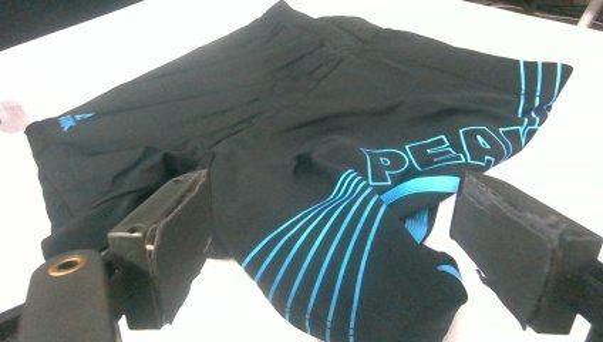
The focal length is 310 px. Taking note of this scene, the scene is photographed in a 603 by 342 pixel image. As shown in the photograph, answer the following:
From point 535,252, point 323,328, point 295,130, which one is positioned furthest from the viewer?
point 295,130

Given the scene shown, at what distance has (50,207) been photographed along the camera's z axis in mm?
231

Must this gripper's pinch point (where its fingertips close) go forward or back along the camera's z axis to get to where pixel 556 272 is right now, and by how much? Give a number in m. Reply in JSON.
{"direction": "back", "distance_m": 0.052}

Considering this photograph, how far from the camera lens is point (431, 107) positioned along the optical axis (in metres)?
0.24

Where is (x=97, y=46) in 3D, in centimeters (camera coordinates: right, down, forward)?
(-27.2, -16.8, 41.0)

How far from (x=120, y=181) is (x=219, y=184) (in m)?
0.08

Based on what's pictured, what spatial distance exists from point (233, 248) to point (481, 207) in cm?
14.1

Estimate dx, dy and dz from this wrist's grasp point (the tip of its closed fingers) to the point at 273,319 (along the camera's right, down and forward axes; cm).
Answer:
(-2.3, 7.2, 5.4)

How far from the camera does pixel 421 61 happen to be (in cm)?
27.6

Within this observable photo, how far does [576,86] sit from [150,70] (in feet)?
1.37

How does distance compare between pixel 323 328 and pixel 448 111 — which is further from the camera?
pixel 448 111

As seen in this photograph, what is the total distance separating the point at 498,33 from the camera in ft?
1.16

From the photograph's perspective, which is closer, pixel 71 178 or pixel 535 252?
pixel 535 252

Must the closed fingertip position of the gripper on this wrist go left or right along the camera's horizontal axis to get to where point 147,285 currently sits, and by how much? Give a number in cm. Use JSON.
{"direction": "left", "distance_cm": 4.1}

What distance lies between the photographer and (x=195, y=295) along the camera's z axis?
18.0 cm

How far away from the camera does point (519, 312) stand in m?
0.07

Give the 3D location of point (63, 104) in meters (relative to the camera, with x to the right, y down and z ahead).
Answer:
(-0.253, -0.072, 0.327)

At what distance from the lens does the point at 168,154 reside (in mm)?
240

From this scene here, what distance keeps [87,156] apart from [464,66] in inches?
13.01

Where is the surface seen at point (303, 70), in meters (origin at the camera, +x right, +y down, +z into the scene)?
(0.003, -0.098, 0.300)

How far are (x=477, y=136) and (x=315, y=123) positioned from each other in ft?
0.39

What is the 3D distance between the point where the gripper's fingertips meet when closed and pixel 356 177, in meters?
0.09

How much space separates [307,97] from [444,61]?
0.12m

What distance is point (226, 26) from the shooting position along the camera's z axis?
0.41 m

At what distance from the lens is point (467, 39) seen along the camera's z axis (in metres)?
0.33

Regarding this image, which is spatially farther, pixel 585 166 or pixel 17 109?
pixel 17 109

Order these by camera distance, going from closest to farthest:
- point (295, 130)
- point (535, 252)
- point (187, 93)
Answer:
point (535, 252)
point (295, 130)
point (187, 93)
